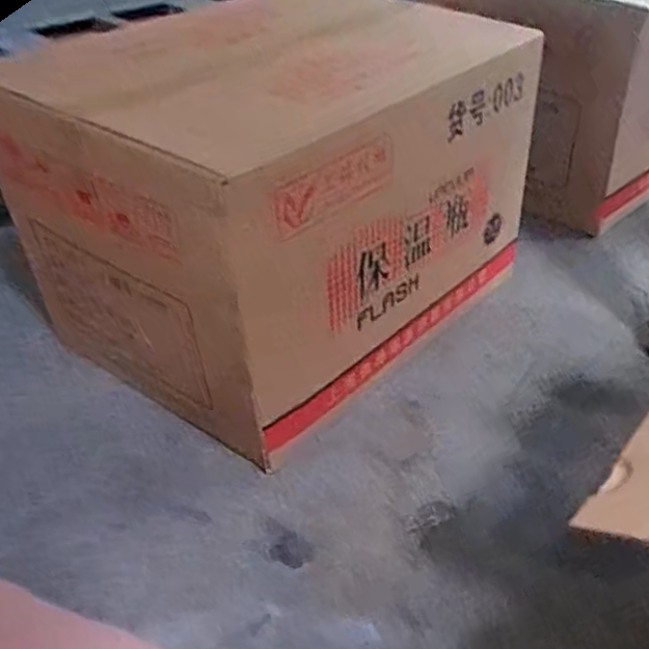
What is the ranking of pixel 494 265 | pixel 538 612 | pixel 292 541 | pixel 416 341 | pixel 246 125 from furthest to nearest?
pixel 494 265, pixel 416 341, pixel 246 125, pixel 292 541, pixel 538 612

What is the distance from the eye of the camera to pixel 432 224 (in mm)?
1045

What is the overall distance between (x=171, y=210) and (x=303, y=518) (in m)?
0.40

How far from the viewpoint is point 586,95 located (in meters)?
1.30

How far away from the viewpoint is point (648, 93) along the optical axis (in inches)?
51.98

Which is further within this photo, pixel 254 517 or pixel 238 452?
pixel 238 452

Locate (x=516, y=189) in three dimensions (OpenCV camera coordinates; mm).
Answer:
(334, -232, 1230)

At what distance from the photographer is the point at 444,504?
919mm

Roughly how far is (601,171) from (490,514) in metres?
0.85

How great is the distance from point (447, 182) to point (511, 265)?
28.1 centimetres

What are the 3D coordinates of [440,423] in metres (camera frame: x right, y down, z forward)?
(0.171, 0.145, 1.027)

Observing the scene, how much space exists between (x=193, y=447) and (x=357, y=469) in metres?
0.24

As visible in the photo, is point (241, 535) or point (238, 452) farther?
point (238, 452)

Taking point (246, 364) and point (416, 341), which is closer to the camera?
point (246, 364)

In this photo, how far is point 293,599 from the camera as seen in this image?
80.5 cm

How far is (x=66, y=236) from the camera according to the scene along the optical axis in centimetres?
100.7

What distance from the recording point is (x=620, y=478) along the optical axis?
1.915ft

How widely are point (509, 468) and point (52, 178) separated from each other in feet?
2.26

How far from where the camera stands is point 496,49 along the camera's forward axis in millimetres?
973

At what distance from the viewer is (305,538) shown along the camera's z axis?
87.5 cm

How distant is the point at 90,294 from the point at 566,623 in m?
0.75

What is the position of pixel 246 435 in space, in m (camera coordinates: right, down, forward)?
(-0.107, 0.157, 1.003)

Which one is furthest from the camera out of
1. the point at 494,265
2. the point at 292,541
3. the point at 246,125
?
the point at 494,265
